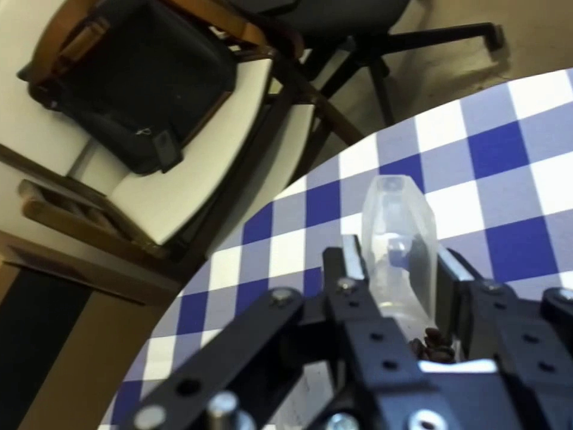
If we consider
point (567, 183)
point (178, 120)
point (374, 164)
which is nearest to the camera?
point (567, 183)

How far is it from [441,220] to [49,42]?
99.8cm

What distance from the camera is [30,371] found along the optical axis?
92.0cm

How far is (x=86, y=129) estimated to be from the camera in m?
1.136

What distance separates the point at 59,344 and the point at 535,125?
968 mm

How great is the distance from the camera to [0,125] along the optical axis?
117.1 cm

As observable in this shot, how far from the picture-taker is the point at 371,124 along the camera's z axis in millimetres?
1381

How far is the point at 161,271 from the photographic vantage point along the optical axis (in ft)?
3.018

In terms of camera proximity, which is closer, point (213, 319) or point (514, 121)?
point (514, 121)

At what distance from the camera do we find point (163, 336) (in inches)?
19.76

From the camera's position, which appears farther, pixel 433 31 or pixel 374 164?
pixel 433 31

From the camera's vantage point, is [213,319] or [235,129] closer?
[213,319]

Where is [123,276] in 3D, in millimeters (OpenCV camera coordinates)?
(-403, 152, 1105)

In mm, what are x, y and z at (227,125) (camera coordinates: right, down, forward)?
(-124, -190, 939)

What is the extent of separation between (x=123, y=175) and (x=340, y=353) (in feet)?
4.245

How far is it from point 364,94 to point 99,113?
0.816 m

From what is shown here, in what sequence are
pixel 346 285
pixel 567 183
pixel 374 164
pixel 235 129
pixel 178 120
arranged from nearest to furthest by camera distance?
1. pixel 346 285
2. pixel 567 183
3. pixel 374 164
4. pixel 235 129
5. pixel 178 120

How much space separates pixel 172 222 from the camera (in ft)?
2.870

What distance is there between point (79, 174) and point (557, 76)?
4.158 ft

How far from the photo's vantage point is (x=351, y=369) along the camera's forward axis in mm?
97

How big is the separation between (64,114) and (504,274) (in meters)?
1.250

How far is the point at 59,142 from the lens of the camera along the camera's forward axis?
1.256 meters

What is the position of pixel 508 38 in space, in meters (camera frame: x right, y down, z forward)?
(0.618, -0.491, 1.193)
